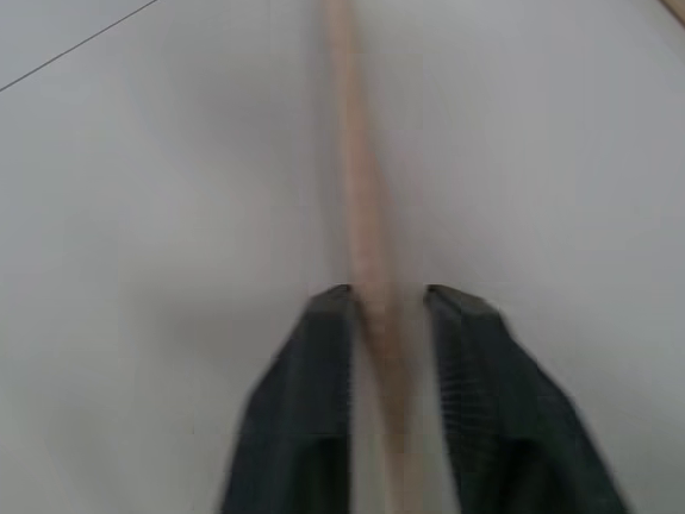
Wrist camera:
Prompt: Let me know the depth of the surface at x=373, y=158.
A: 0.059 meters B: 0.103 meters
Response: B: 0.103 meters

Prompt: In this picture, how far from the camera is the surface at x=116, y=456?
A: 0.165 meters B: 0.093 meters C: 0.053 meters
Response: B: 0.093 meters

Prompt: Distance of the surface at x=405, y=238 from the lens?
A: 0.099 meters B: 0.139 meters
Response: A: 0.099 meters

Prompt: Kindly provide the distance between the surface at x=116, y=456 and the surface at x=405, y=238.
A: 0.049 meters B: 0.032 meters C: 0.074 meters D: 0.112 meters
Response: C: 0.074 meters

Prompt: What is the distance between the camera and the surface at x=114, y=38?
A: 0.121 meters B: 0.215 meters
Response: A: 0.121 meters

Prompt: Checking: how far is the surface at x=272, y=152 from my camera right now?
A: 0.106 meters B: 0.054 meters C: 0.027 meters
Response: A: 0.106 meters

